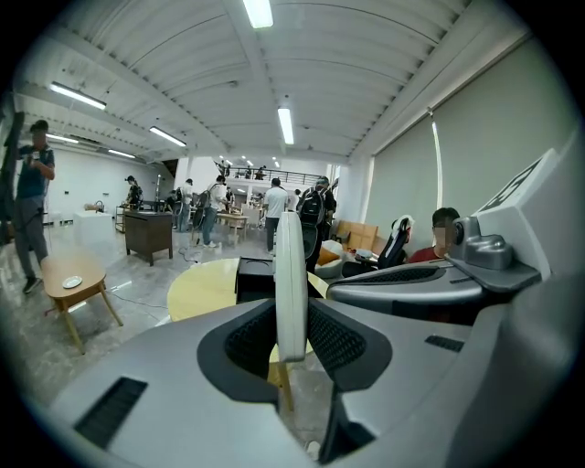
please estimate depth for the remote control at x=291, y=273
88mm.
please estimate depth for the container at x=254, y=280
439mm.
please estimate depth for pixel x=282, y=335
74mm.
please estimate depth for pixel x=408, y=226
1339mm.
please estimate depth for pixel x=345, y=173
4276mm.
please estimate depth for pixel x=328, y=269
2342mm.
